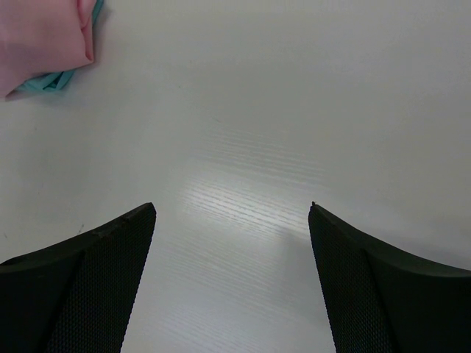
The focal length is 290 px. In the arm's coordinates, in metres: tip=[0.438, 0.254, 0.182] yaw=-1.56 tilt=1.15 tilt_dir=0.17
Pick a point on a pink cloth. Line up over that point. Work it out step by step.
Pink cloth: pixel (45, 33)
Going straight down, the gripper lands at: (291, 229)
Error right in the image ~ -0.333 m
Error up in the image ~ 0.282 m
Image right, in the arm's axes = (cos(yaw), sin(yaw)) = (cos(-1.56), sin(-1.56)) = (0.011, -1.000)
Image up, in the arm's axes = (-sin(yaw), cos(yaw)) = (1.000, 0.011)
Move = error right * image right + error up * image up = -0.333 * (0.011, -1.000) + 0.282 * (1.000, 0.011) = (0.278, 0.336) m
Target = tip + move = (0.438, 0.254) + (0.278, 0.336) = (0.716, 0.590) m
Distance to move = sqrt(0.278**2 + 0.336**2) = 0.436 m
Lined up before the move (within 0.02 m)? 0.436 >= 0.02, so no
